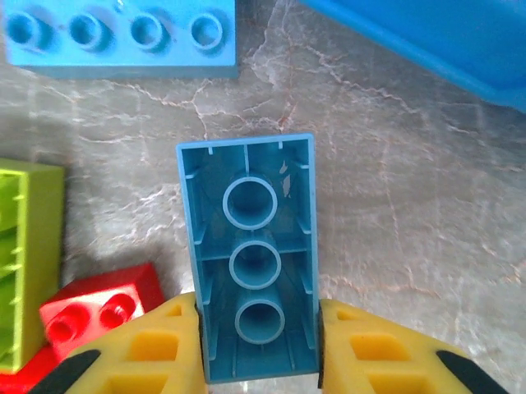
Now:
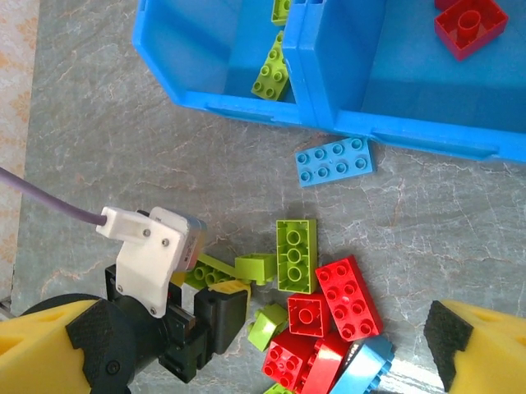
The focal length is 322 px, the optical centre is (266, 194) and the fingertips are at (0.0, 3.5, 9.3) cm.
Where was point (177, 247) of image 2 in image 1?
out of view
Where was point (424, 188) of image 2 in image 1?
[332, 136]
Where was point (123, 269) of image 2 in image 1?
out of view
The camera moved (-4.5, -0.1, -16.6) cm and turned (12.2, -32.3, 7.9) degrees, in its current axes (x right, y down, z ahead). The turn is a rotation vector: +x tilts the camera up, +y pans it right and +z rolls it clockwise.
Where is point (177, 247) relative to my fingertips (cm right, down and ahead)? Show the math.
In image 1: out of view, so can't triangulate
Depth ~ 22.7 cm
Right of the camera = (x - centre x) * depth / focal length = (177 - 266) * 22.7 / 322 = -6.3 cm
Down from the camera = (y - centre y) * depth / focal length = (247 - 194) * 22.7 / 322 = 3.7 cm
Offset = (right, down, depth) - fingertips = (-6.3, 3.7, 22.7) - (0.0, 3.5, 9.3) = (-6.3, 0.2, 13.4) cm
Would the fingertips close on that exact spot? no
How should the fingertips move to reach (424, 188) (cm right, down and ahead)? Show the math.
In image 1: (332, 136)
Lens distortion: small
Corrected for the turn = (332, 136) rotated by (-12.2, 32.3, -7.9) degrees = (563, 172)
Parallax in x = 563 - 424 = 139 px
Pixels from centre = 563 - 266 = 297 px
Depth = (focal length * move right - pixels from centre * move ahead) / parallax = (322 * (-4.5) - 297 * (-16.6)) / 139 = (-1449 - (-4930.2)) / 139 = 3481.2 / 139 = 25.0 cm
Right of the camera = (x - centre x) * depth / focal length = (424 - 266) * 25.0 / 322 = 12.3 cm
Down from the camera = (y - centre y) * depth / focal length = (188 - 194) * 25.0 / 322 = -0.5 cm
Offset = (right, down, depth) - fingertips = (12.3, -0.5, 25.0) - (0.0, 3.5, 9.3) = (12.3, -4.0, 15.7) cm
Would the fingertips close on that exact spot? no
